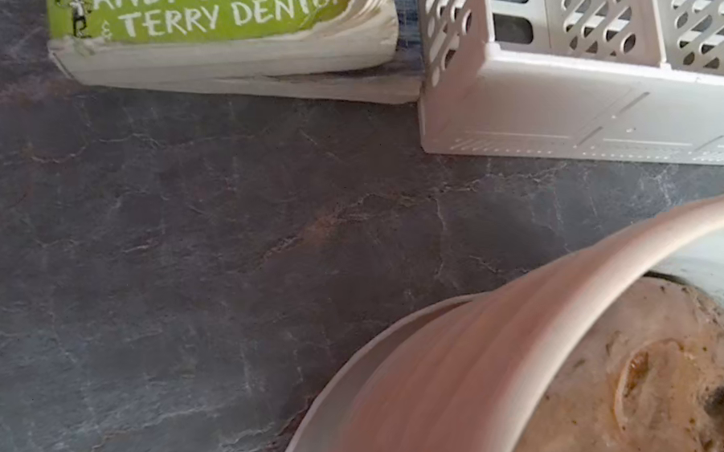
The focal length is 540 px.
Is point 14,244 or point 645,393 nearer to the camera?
point 645,393

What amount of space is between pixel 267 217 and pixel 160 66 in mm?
70

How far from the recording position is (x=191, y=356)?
24.3 cm

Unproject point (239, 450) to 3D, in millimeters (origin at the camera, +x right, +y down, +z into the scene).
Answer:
(-49, 89, 237)

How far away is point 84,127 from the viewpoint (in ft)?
0.85

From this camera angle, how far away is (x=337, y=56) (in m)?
0.25

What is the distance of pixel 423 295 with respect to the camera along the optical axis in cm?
26.5

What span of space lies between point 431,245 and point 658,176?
0.15 m

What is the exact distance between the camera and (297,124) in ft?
0.90

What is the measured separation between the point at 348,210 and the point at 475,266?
69 mm

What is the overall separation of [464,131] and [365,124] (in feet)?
0.17

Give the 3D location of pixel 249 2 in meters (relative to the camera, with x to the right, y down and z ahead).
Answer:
(-0.042, -0.083, 0.238)

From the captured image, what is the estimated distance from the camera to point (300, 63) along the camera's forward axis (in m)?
0.25

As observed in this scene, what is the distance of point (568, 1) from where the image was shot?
0.968 ft

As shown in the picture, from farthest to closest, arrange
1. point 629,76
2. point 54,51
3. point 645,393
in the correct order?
point 54,51 → point 629,76 → point 645,393

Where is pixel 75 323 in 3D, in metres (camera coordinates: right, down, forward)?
(-0.109, 0.038, 0.240)

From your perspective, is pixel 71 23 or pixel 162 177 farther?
pixel 162 177

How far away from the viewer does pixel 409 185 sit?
0.28 metres

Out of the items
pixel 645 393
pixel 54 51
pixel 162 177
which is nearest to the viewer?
pixel 645 393

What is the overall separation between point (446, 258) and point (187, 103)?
136 mm

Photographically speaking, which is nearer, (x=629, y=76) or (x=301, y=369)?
(x=629, y=76)

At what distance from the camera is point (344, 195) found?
27.1cm

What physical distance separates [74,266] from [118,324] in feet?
0.09
